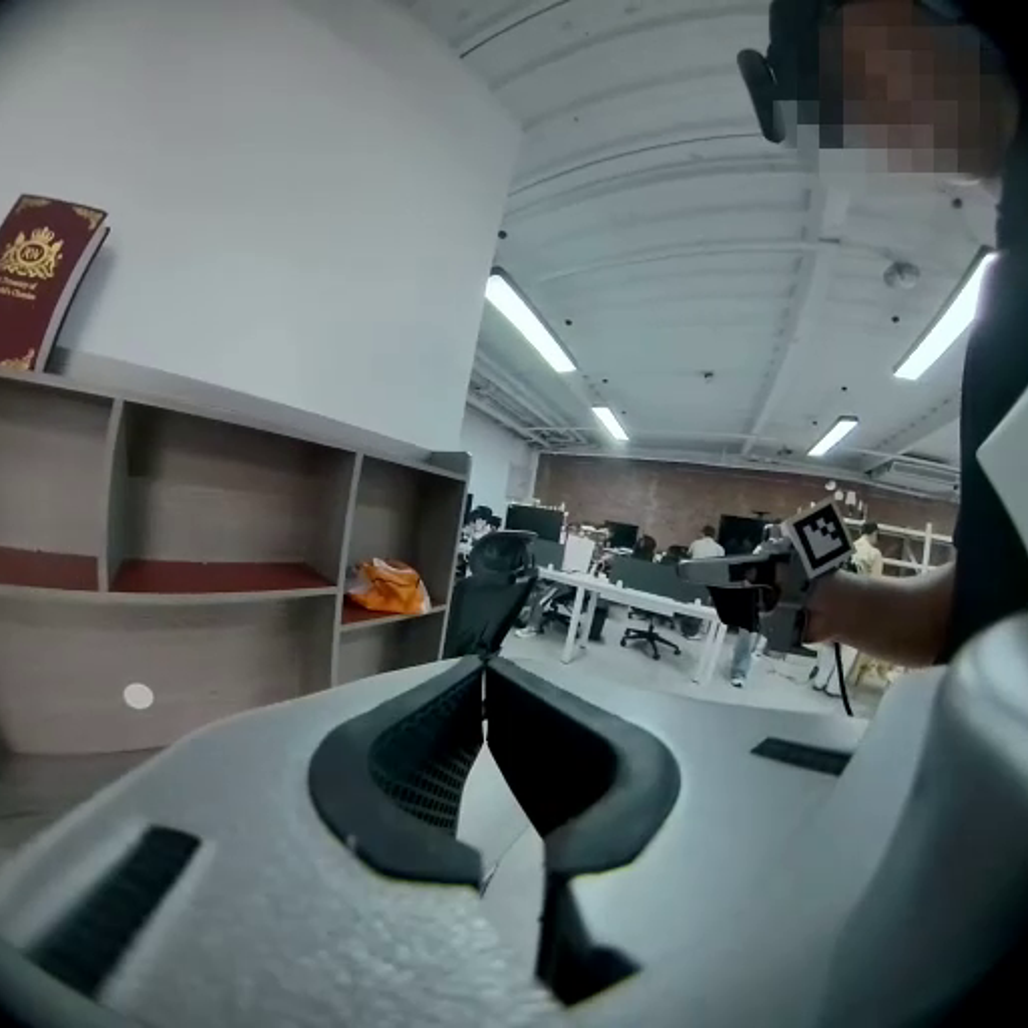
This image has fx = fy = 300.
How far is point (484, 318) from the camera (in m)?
2.47
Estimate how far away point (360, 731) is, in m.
0.06
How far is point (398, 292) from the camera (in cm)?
57.1
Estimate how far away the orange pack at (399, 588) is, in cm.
55.5
